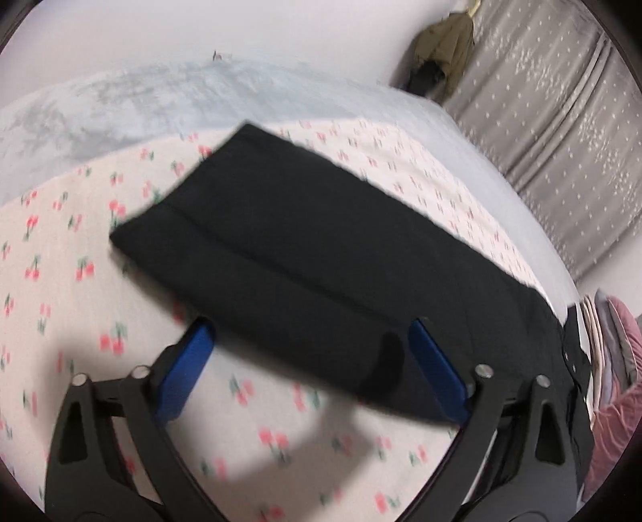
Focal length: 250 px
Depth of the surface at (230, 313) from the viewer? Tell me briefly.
Maybe 3.8 in.
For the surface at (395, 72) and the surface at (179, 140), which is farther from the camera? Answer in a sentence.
The surface at (395, 72) is the farther one.
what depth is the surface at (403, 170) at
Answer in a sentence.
It's roughly 10.9 in from the lens.
